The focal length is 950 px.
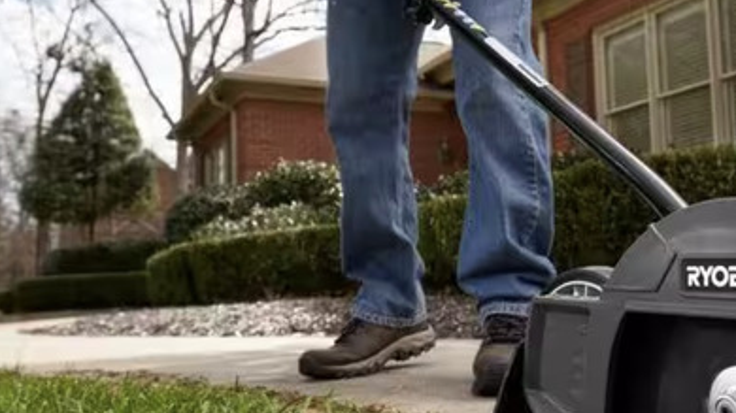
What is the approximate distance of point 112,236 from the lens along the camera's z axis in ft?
88.9

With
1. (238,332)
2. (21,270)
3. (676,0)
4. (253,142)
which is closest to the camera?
(238,332)

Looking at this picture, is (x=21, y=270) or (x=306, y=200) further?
(x=21, y=270)

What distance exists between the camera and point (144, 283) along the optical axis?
52.7 ft

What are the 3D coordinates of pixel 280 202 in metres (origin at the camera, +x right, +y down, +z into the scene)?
(-1.27, -0.06, 14.39)

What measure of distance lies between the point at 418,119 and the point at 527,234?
45.6ft

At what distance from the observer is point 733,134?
8.20 metres

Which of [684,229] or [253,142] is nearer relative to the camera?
[684,229]

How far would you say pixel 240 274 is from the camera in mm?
9596

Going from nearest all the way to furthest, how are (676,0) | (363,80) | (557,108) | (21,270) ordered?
1. (557,108)
2. (363,80)
3. (676,0)
4. (21,270)

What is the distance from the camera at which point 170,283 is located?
1133 cm

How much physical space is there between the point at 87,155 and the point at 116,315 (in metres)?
14.6

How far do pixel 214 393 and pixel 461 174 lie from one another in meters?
6.99

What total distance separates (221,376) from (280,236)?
630cm

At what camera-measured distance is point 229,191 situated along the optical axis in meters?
15.2

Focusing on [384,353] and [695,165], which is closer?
[384,353]

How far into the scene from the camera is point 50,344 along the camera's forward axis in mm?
5436

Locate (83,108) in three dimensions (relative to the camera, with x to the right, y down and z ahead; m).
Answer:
(-6.65, -2.34, 23.46)

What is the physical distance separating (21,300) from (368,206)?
1650cm

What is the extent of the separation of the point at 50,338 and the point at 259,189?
322 inches

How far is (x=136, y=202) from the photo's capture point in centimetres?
2388

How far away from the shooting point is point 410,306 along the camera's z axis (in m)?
2.38

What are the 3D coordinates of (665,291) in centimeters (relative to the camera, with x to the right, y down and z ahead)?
(30, 9, 94)
